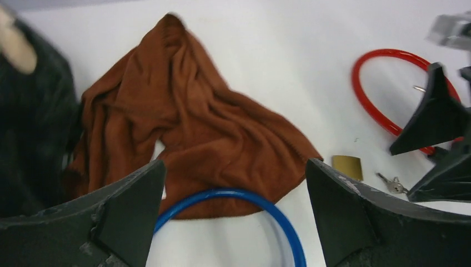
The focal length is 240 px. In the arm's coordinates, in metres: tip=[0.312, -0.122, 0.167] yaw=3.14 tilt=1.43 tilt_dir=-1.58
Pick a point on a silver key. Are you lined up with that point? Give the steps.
Silver key: at (395, 186)
Where the gripper would land if lowered vertically: (232, 219)
Offset right in the picture ~ 0.212 m
Offset up in the picture ~ 0.040 m
Picture right, in the arm's axes = (cos(yaw), sin(yaw)) = (cos(3.14), sin(3.14)) = (-1.000, 0.002)
Picture up, in the arm's axes = (-sin(yaw), cos(yaw)) = (-0.002, -1.000)
Move = offset right * picture right + offset up * picture up = 0.212 * (-1.000, 0.002) + 0.040 * (-0.002, -1.000) = (-0.212, -0.040) m
Target = tip + move = (0.312, -0.122) + (-0.212, -0.040) = (0.100, -0.162) m
Length of the move = sqrt((-0.212)**2 + (-0.040)**2) = 0.216 m
Lined up (within 0.02 m)? 0.216 >= 0.02, so no
